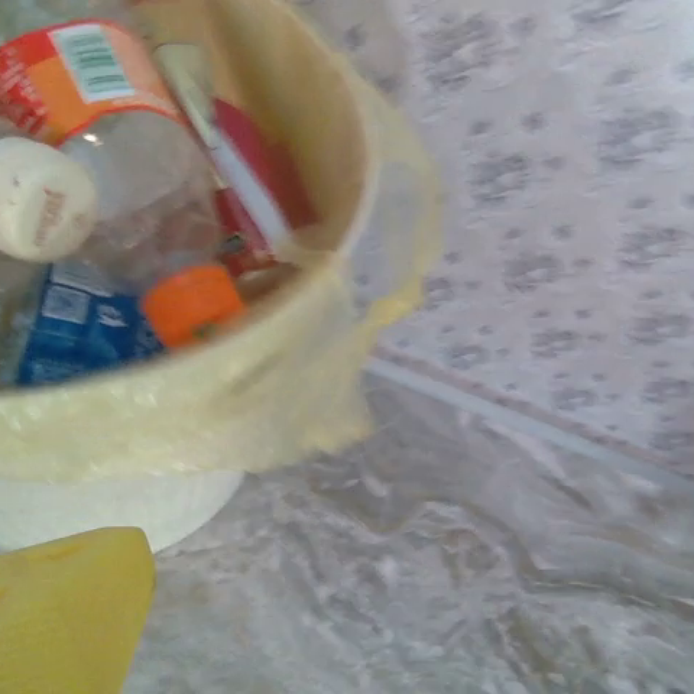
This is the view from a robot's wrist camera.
Point to the bin, then give the depth in centimetres.
(166, 420), 17.4 centimetres
